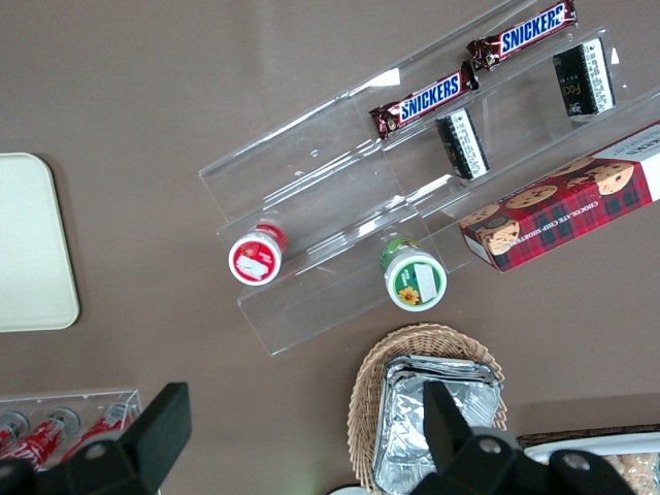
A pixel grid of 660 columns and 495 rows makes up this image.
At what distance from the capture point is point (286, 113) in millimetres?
541

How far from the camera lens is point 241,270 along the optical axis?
0.414m

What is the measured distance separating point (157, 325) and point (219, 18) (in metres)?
0.432

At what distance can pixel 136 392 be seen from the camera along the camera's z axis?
2.103 ft

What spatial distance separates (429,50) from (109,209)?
0.479m

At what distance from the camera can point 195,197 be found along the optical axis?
566mm

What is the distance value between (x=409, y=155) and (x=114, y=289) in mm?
463

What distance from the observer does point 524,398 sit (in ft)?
2.142

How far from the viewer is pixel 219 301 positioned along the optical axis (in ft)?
1.976

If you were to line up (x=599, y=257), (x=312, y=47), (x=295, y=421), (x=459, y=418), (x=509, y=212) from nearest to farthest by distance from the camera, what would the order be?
(x=459, y=418) < (x=509, y=212) < (x=312, y=47) < (x=599, y=257) < (x=295, y=421)

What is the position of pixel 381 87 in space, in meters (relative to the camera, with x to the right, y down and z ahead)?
(0.058, -0.205, 0.533)

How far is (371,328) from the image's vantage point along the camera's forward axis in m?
0.616

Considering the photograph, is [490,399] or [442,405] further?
[490,399]

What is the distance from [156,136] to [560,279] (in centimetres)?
60.4

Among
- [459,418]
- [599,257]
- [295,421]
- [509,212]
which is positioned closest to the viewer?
[459,418]

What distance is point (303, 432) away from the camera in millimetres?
655

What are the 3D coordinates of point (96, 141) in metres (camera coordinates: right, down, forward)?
(-0.318, -0.136, 0.546)

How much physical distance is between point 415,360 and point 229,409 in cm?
30.5

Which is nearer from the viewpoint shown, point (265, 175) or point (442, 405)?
point (442, 405)

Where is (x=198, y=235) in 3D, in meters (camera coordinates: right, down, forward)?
(-0.195, -0.012, 0.579)

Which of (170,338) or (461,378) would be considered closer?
(461,378)

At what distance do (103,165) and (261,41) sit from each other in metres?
0.267

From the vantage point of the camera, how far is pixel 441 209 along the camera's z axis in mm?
567
